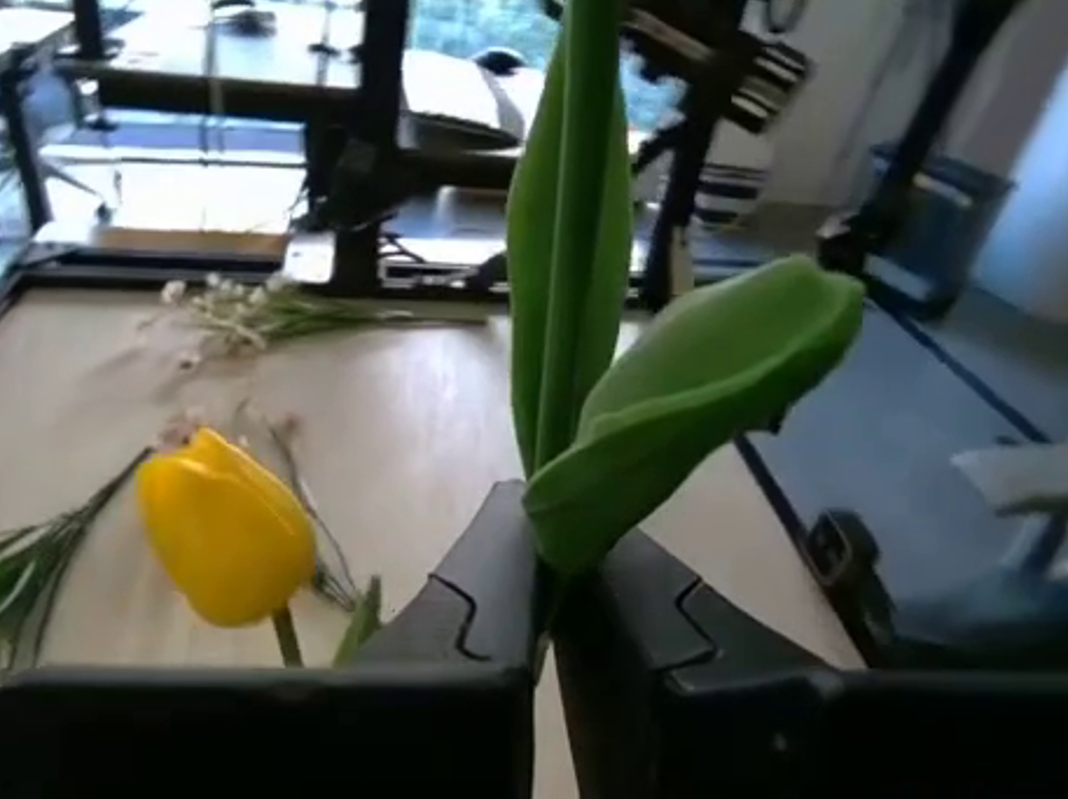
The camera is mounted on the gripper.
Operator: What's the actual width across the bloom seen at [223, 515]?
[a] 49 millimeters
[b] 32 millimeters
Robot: b
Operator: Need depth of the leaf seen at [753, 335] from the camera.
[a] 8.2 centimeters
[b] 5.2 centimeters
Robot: a
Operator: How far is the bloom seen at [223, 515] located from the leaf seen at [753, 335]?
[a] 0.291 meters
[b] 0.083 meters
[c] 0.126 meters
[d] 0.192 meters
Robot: c
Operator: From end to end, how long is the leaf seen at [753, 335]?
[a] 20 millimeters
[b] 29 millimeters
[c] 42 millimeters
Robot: c
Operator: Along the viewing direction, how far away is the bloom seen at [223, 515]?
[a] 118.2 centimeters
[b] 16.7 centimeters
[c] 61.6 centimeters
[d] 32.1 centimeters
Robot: b
